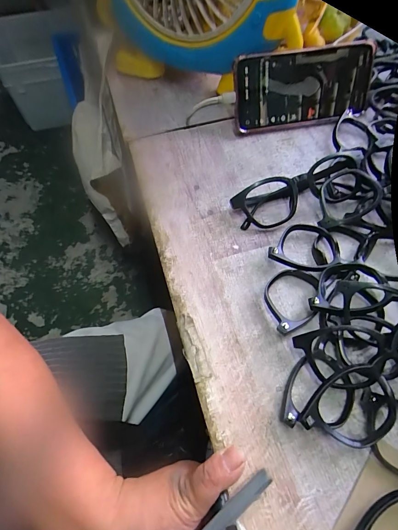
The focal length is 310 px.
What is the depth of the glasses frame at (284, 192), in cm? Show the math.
Opposite edges: (233, 210), (356, 163)
True span across the line of sight: about 13.4 cm
Span in the image = sqrt((356 - 233)^2 + (210 - 163)^2) = 132 px
Distance from the camera = focal length * true span / span in the image = 310 * 13.4 / 132 = 31.5 cm
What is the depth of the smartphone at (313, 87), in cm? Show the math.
Opposite edges: (235, 96), (371, 78)
True span across the line of sight: about 16.0 cm
Span in the image = sqrt((371 - 235)^2 + (96 - 78)^2) = 137 px
Distance from the camera = focal length * true span / span in the image = 310 * 16.0 / 137 = 36.2 cm
